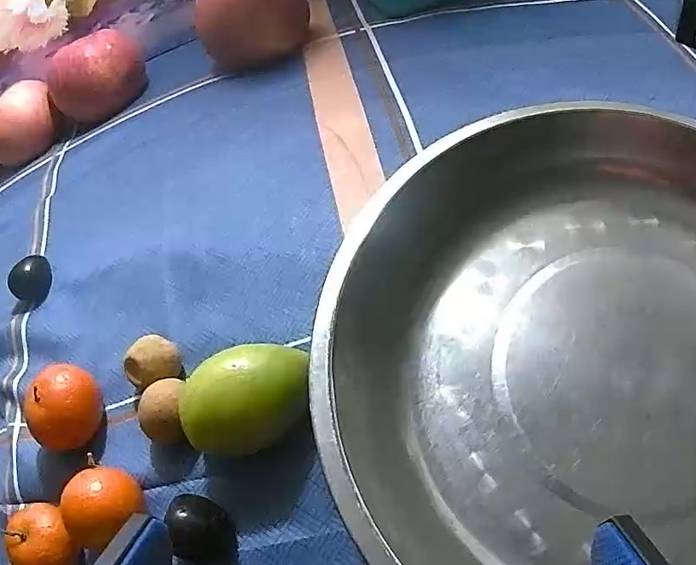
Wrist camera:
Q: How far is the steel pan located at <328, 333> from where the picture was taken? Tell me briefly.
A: About 17.8 cm.
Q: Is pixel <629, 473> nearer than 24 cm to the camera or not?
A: Yep
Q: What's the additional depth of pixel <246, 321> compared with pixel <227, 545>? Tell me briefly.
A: by 5.4 cm
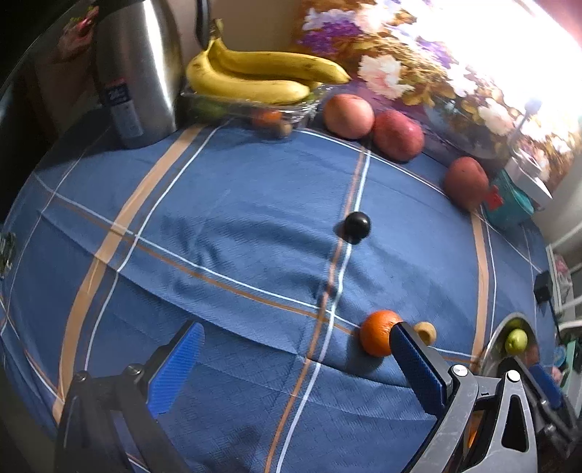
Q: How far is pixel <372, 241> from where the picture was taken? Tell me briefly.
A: About 22.1 cm.
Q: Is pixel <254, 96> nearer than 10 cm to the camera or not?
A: Nope
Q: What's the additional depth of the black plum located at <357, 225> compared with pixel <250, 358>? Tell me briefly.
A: by 4.5 cm
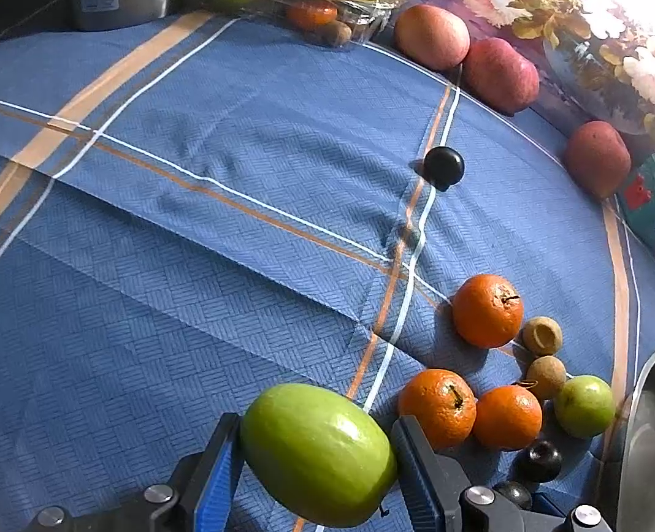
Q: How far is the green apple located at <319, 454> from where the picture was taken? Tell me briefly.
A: About 8.8 cm.
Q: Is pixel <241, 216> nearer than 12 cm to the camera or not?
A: Nope
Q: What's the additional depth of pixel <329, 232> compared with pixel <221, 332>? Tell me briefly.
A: by 4.0 cm
